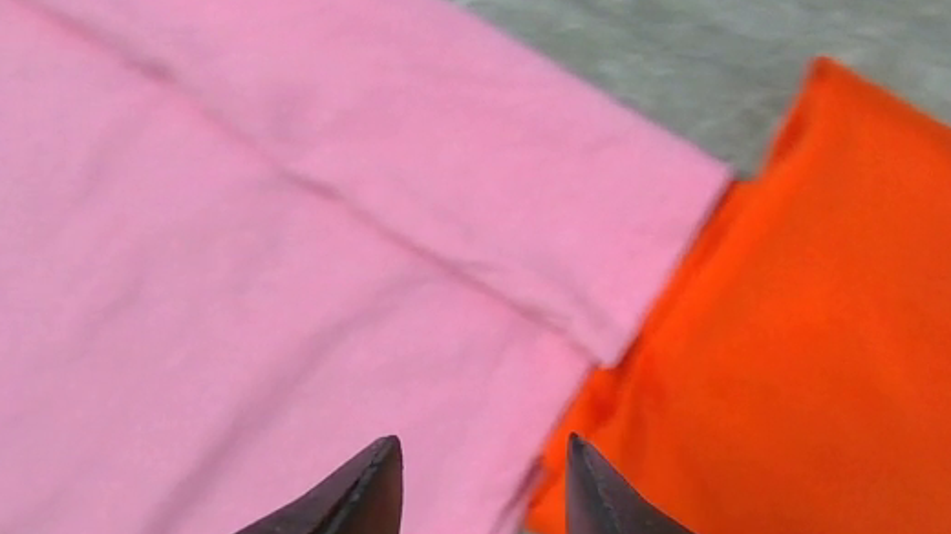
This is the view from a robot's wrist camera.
Along where the gripper points, the separation between its tips and the pink cloth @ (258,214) is 14 cm.
For the fingers to line up with the pink cloth, the hand should shift 9 cm left.
